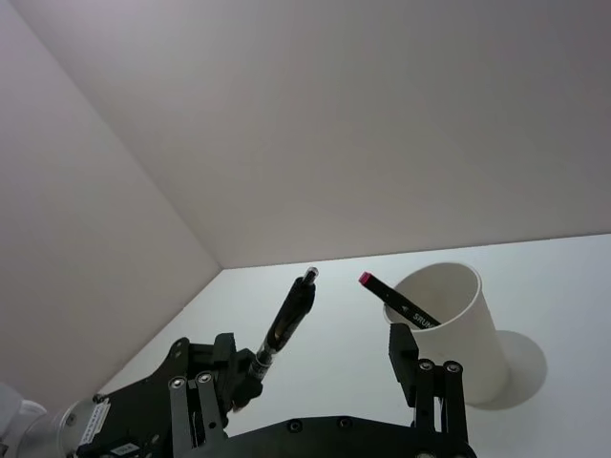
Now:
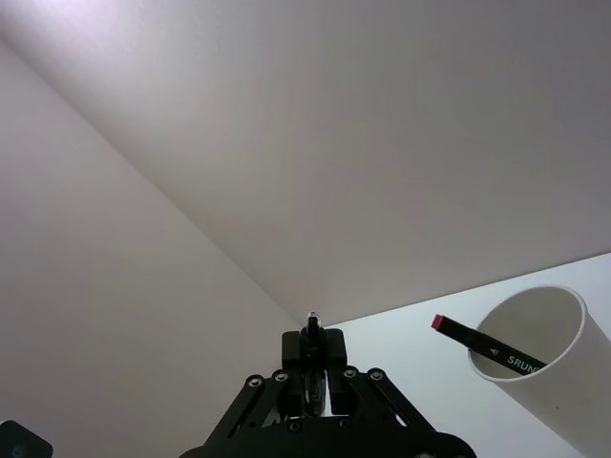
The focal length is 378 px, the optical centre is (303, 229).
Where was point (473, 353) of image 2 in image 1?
[387, 307]
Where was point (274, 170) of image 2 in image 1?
[226, 104]
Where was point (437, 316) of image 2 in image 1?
[365, 273]
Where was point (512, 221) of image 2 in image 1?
[435, 202]
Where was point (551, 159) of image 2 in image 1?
[481, 156]
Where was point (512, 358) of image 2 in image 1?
[417, 315]
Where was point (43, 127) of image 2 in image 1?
out of view
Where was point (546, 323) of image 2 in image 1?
[447, 292]
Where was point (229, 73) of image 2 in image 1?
out of view
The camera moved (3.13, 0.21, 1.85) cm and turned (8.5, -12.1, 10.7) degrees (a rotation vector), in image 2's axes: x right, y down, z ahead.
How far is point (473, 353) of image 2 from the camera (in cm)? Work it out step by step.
In image 1: (387, 307)
Lens distortion: small
Corrected for the turn = (387, 307) rotated by (-8.5, 12.1, -10.7) degrees = (502, 349)
Parallax in x = 502 - 473 = 29 px
Pixels from centre = 502 - 303 = 199 px
Depth = (focal length · move right - pixels from centre · move ahead) / parallax = (378 · 3.13 - 199 · 1.85) / 29 = (1183.14 - 368.15) / 29 = 814.99 / 29 = 28.1 cm
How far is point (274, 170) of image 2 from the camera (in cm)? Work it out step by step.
In image 1: (226, 104)
Lens distortion: small
Corrected for the turn = (226, 104) rotated by (-8.5, 12.1, -10.7) degrees = (292, 174)
Parallax in x = 292 - 274 = 18 px
Pixels from centre = 292 - 303 = -11 px
Depth = (focal length · move right - pixels from centre · move ahead) / parallax = (378 · 3.13 - (-11) · 1.85) / 18 = (1183.14 - (-20.35)) / 18 = 1203.49 / 18 = 66.9 cm
